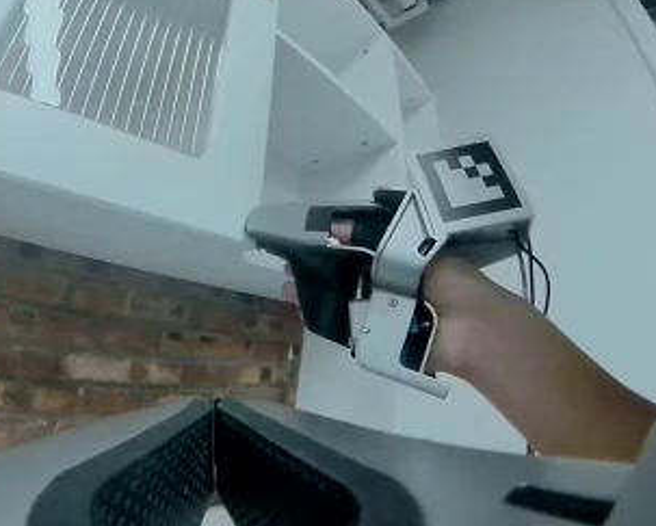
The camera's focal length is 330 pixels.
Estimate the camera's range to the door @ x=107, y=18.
Approx. 19.3 centimetres
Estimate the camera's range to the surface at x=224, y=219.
Approx. 26.5 centimetres
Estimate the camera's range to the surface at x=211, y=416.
Approx. 9.5 centimetres
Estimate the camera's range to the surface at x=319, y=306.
Approx. 26.9 centimetres
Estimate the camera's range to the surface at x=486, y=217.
Approx. 19.7 centimetres
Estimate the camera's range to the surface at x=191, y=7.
Approx. 26.3 centimetres
